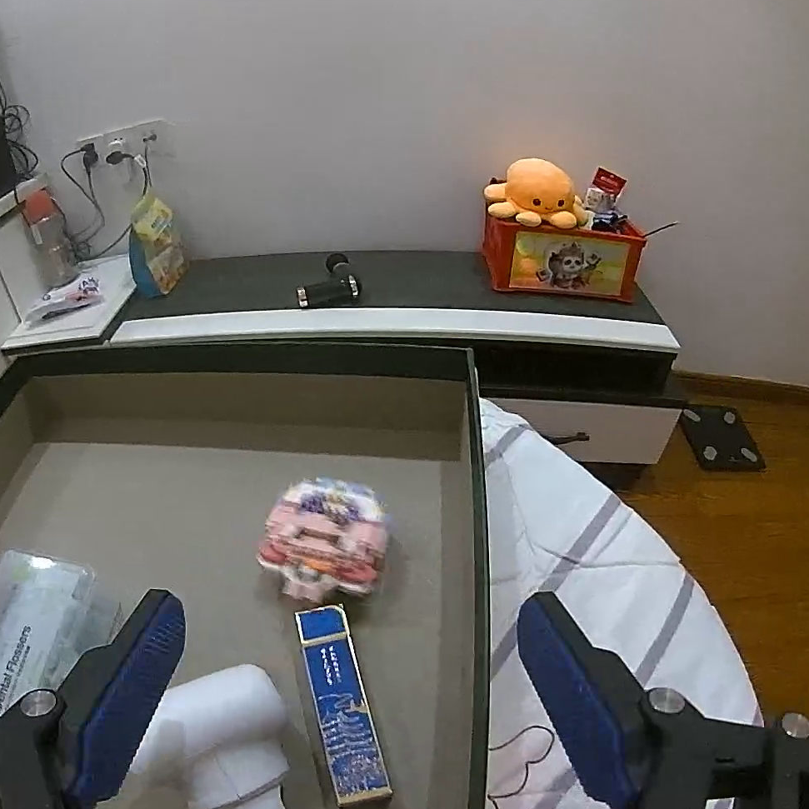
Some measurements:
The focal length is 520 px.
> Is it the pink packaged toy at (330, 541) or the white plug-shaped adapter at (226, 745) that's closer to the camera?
the white plug-shaped adapter
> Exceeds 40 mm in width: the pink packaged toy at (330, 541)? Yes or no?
yes
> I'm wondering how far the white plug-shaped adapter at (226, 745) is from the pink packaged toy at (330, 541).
around 96 mm
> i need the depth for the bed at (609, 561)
around 218 mm
